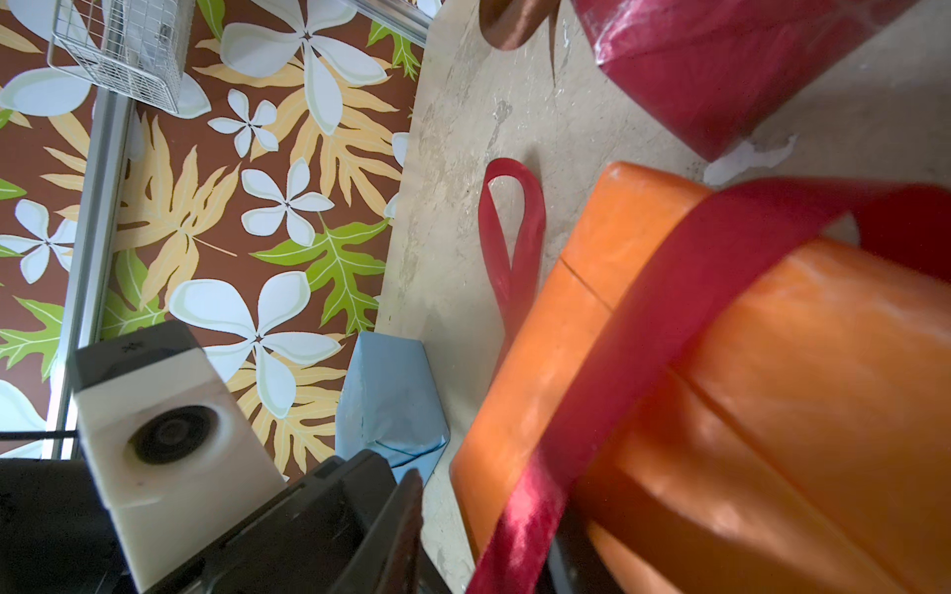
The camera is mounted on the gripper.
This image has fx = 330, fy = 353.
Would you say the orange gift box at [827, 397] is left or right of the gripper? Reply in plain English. It's right for the orange gift box at [827, 397].
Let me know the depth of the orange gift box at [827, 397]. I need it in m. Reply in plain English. 0.051 meters from the camera.
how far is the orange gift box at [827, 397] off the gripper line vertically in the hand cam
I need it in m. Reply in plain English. About 0.052 meters up.
